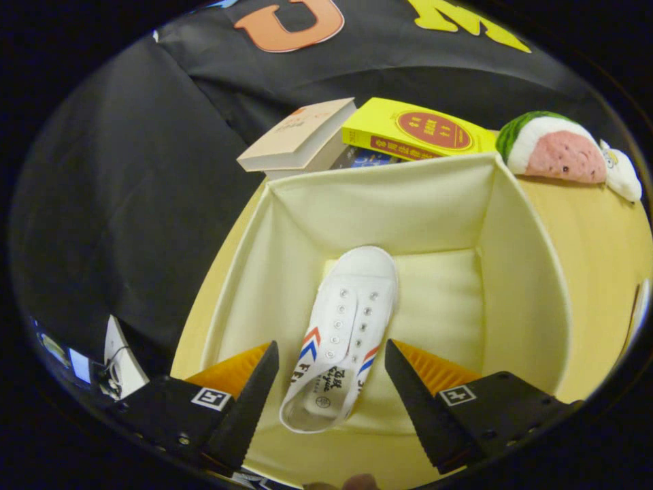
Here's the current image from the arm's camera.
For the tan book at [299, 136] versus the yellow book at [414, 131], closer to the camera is the yellow book.
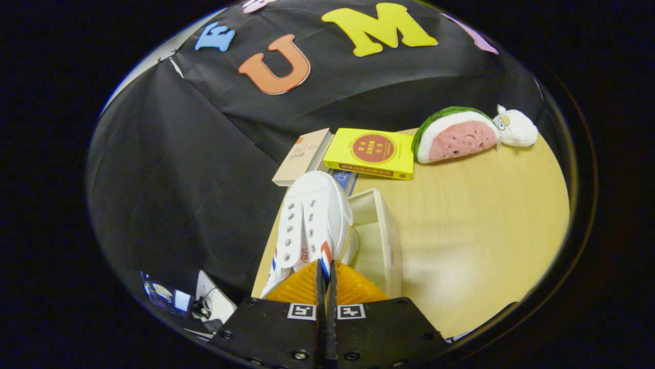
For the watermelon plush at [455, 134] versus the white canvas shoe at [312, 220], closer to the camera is the white canvas shoe.
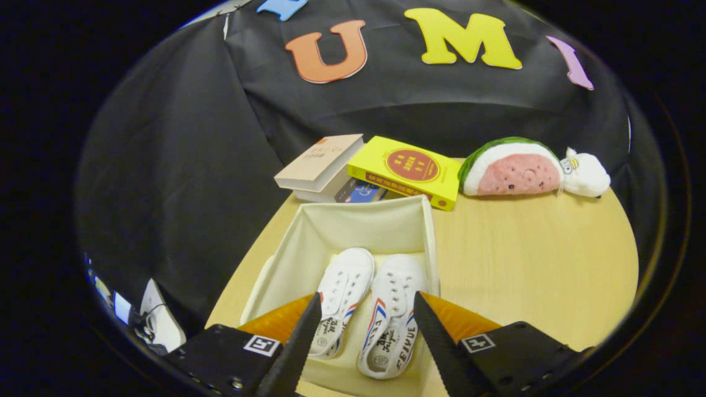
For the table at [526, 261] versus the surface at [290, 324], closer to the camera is the surface at [290, 324].
